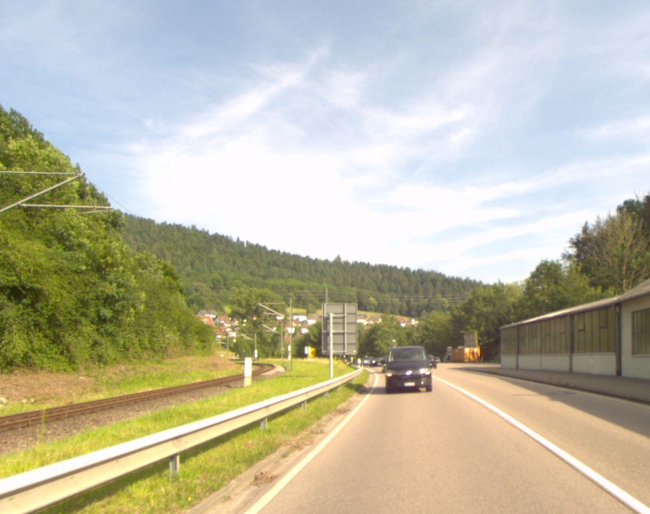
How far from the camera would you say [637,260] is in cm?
5115

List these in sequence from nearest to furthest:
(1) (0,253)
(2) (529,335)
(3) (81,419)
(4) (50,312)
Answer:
(3) (81,419), (1) (0,253), (4) (50,312), (2) (529,335)

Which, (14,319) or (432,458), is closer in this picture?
(432,458)

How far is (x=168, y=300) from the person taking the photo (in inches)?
2360

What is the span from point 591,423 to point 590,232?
57.7 metres

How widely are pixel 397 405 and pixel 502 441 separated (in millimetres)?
8042

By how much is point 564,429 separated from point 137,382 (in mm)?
32218

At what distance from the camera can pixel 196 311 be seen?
274 feet

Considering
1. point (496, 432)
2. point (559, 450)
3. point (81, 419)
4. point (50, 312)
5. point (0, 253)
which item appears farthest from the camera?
point (50, 312)

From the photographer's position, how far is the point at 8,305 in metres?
28.6

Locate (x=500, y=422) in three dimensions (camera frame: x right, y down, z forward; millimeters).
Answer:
(4214, 3861, 12077)

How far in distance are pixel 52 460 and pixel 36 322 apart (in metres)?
26.6

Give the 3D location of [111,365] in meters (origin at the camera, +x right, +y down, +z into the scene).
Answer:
(-14.61, 7.95, 41.32)

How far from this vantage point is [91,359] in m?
38.3

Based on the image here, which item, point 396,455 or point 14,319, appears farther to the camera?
point 14,319

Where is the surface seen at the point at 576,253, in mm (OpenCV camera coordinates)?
(33080, -650, 68066)

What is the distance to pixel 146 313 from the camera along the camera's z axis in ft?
166

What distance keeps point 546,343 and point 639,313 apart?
45.2 feet

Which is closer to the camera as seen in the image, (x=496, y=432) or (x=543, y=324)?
(x=496, y=432)

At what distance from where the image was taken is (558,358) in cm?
3274

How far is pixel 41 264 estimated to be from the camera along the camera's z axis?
28.9m

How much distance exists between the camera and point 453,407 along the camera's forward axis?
1568 cm

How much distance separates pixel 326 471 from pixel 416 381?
45.5 ft
